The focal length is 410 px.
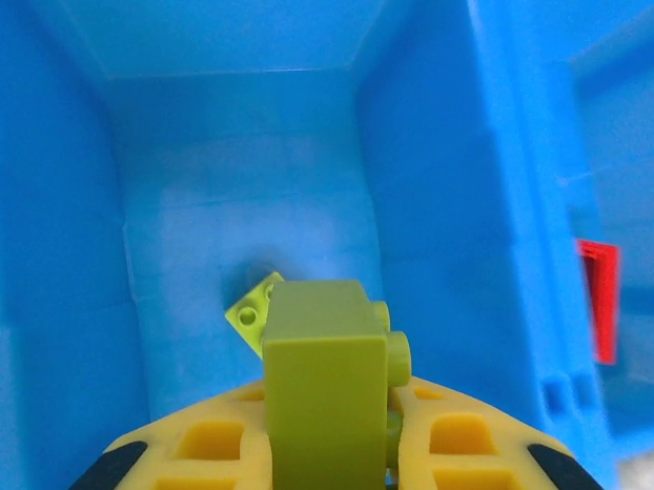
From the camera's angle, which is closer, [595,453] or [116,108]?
[595,453]

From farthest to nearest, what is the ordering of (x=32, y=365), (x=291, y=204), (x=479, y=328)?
(x=291, y=204), (x=479, y=328), (x=32, y=365)

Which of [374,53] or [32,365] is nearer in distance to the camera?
[32,365]

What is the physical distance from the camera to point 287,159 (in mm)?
217

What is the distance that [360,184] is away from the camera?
22.5 centimetres

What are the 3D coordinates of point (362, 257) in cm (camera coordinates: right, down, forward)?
(1.9, 0.6, 22.2)

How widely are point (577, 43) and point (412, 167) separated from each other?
14.7 cm

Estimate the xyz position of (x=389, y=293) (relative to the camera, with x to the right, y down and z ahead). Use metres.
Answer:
(0.033, 0.025, 0.215)

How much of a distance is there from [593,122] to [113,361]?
293 millimetres

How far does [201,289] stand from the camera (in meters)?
0.203

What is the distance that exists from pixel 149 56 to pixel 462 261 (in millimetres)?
161

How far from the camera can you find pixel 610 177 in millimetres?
250

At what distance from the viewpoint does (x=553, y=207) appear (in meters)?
0.123

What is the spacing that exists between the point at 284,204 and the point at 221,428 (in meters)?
0.156

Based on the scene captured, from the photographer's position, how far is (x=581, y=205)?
0.846 feet

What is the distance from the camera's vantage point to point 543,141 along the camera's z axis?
12.4cm

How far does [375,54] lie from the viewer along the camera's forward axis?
0.189 metres

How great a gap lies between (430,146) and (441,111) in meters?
0.015

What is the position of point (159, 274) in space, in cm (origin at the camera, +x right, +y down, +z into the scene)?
(-8.1, 1.4, 19.9)

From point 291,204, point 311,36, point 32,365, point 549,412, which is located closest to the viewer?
point 32,365

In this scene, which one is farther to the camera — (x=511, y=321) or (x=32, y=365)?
(x=511, y=321)

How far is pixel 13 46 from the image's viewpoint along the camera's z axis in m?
0.111

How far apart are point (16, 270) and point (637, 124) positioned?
0.294 metres
